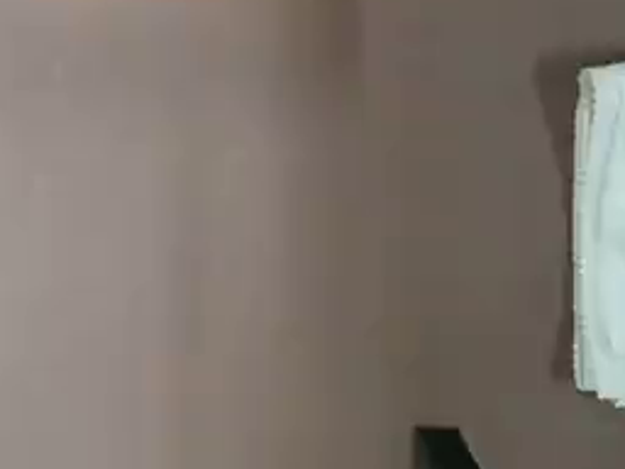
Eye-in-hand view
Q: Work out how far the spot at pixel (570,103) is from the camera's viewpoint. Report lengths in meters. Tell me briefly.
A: From the viewpoint of this photo, the spot at pixel (570,103) is 0.636 m away.
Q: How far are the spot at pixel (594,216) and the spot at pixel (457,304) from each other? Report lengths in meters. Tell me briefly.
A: The spot at pixel (594,216) and the spot at pixel (457,304) are 0.106 m apart.
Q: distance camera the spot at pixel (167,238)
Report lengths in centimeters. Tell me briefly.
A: Along the camera's viewing axis, the spot at pixel (167,238) is 62.0 cm out.
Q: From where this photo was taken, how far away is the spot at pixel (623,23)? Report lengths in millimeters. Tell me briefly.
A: The range from the camera to the spot at pixel (623,23) is 626 mm.
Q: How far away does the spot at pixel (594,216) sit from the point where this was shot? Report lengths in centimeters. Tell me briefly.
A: The distance between the lens and the spot at pixel (594,216) is 65.3 cm.
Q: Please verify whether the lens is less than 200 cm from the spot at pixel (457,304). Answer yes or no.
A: Yes.
